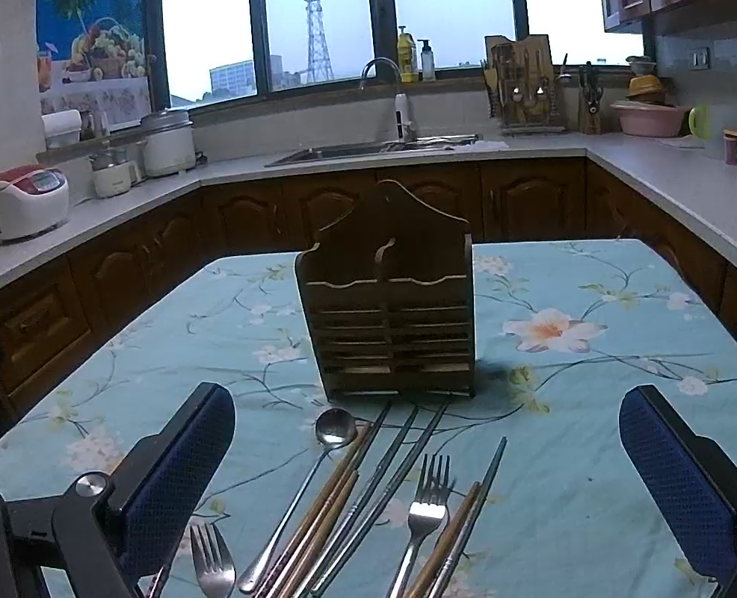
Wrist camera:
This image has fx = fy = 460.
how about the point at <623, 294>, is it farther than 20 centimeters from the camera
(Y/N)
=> Y
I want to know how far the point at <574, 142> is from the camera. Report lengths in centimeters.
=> 143.1 centimeters
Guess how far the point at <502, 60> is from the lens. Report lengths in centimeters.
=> 157.3 centimeters
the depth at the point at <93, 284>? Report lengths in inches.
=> 46.1 inches
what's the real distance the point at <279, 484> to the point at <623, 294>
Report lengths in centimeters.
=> 45.1 centimeters
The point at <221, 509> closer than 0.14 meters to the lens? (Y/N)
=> N
